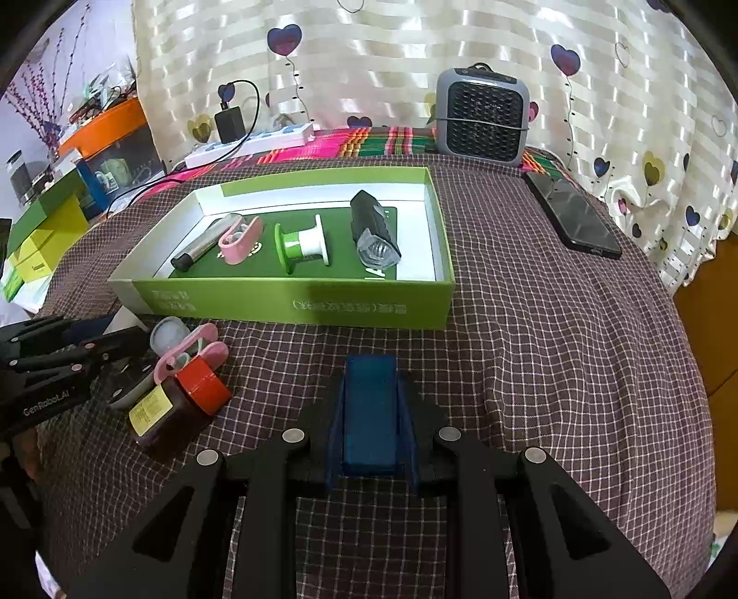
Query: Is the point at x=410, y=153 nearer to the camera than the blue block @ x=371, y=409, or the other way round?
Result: blue block @ x=371, y=409
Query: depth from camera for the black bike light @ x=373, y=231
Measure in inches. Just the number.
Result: 6.5
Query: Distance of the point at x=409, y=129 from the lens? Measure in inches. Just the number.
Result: 17.2
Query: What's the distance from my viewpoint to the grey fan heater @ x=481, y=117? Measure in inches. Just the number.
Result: 10.3
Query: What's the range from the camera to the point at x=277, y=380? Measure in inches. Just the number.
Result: 5.4
